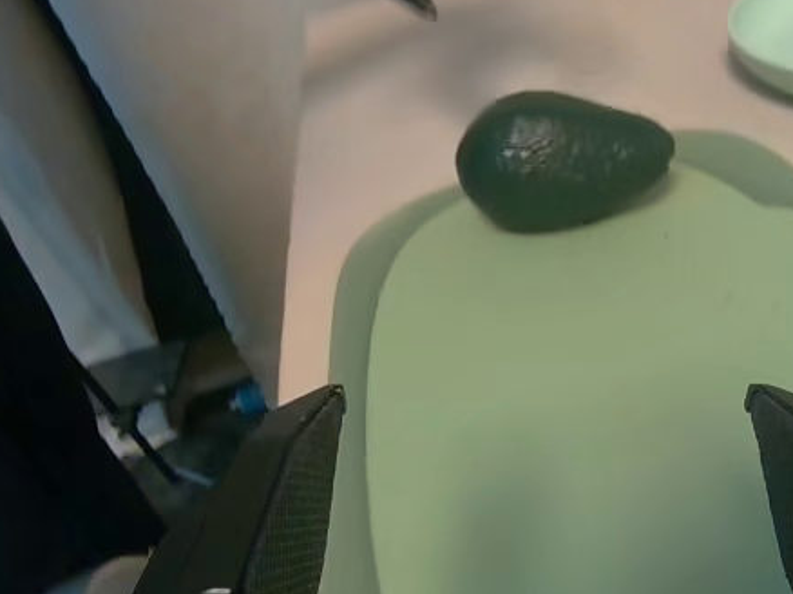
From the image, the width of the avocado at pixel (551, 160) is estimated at 83mm.
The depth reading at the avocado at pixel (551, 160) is 306mm.
